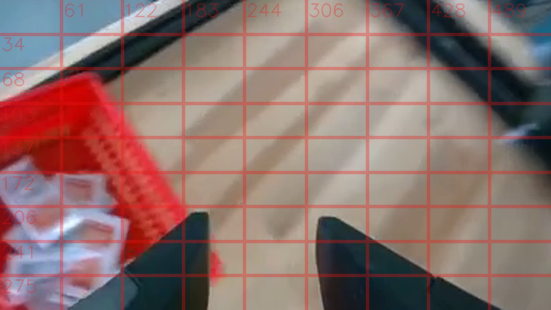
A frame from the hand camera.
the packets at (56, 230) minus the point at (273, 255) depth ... -8.0 centimeters.
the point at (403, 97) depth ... 50.9 centimeters.
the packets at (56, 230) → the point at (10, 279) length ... 3.7 centimeters.
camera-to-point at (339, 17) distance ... 52.5 centimeters.
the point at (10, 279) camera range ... 24.8 centimeters.
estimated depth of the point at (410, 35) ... 57.1 centimeters.
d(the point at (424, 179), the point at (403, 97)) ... 9.6 centimeters.
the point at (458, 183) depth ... 48.5 centimeters.
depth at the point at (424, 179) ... 46.5 centimeters.
